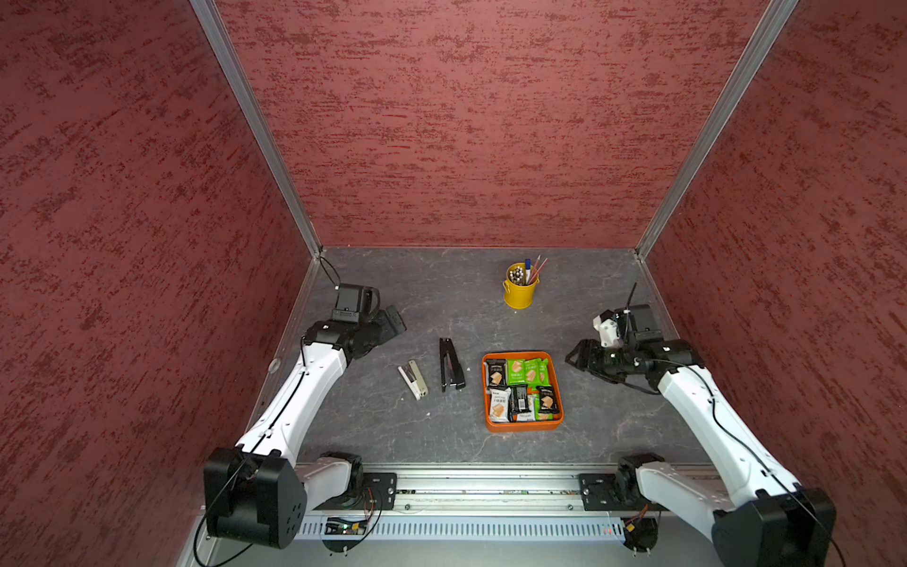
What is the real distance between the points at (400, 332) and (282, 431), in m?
0.345
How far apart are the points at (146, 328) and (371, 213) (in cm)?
68.3
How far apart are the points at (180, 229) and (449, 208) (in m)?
0.695
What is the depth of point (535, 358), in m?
0.924
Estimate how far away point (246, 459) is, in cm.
41.4
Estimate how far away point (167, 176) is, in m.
0.644
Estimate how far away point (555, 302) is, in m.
1.085
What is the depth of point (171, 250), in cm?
65.3
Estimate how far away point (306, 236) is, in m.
1.195
